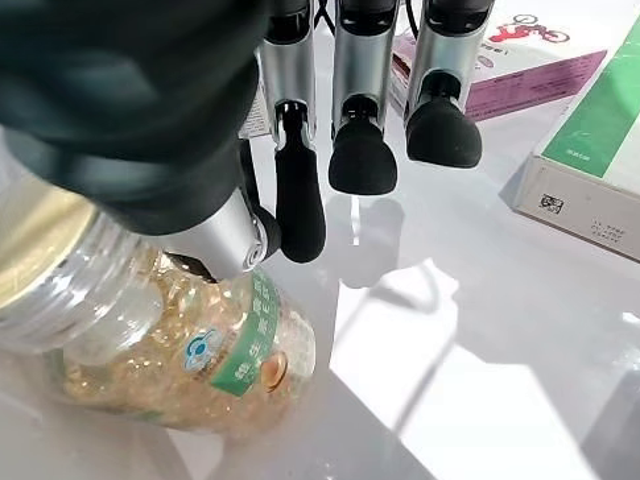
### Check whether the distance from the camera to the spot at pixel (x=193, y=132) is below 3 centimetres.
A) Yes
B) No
B

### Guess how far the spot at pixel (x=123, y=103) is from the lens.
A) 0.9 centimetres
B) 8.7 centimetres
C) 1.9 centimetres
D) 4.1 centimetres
D

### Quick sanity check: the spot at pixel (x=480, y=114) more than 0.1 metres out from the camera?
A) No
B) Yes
B

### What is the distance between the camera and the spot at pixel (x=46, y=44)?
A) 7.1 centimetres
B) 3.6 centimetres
B

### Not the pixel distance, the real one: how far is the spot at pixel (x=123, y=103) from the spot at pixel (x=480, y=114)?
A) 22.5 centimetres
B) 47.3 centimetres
A

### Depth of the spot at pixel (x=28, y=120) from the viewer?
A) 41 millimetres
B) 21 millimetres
A

